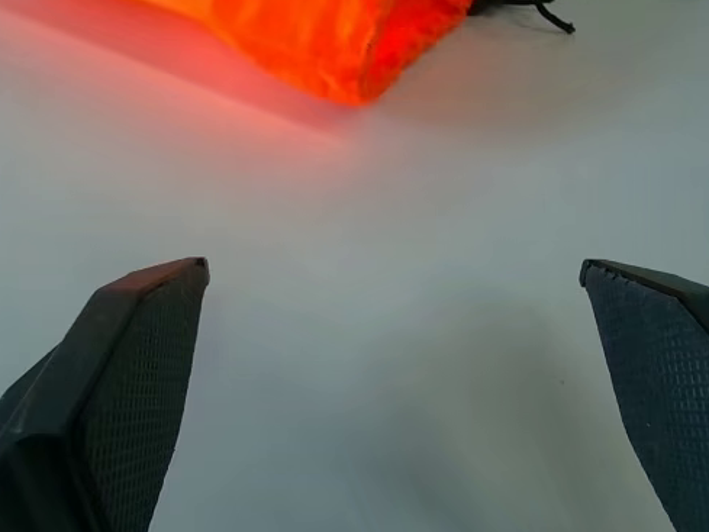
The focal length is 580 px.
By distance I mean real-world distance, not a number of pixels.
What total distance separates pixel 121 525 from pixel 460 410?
2.60 inches

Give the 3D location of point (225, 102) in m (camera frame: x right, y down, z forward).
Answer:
(-0.042, -0.054, 0.184)

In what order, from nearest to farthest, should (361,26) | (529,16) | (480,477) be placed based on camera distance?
(480,477), (361,26), (529,16)

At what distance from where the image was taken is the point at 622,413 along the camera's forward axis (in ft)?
0.295

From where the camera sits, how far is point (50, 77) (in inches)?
7.40

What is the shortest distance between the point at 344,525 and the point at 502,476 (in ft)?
0.098

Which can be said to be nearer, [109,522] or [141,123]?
[109,522]

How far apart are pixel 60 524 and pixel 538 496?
0.250 ft

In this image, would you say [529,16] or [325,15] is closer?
[325,15]

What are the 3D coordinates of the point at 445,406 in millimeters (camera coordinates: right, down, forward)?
(18, 27, 114)

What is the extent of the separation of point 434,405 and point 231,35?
12.2 centimetres

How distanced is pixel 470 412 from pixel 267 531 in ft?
0.144

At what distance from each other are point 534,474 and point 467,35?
0.169 m

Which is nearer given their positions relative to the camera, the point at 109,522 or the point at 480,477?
the point at 109,522

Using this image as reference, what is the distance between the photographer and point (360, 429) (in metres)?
0.110

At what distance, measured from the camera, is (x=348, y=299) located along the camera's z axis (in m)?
0.130

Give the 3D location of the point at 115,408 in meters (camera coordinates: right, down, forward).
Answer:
(-0.028, 0.016, 0.066)

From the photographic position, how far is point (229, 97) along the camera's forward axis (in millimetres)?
186

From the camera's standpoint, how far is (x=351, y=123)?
0.179 m

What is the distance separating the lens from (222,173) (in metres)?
0.162

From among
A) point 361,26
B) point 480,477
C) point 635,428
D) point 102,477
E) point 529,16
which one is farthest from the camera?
point 529,16

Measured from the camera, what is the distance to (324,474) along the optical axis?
0.103 m

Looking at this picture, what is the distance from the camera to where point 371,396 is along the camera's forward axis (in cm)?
11.5
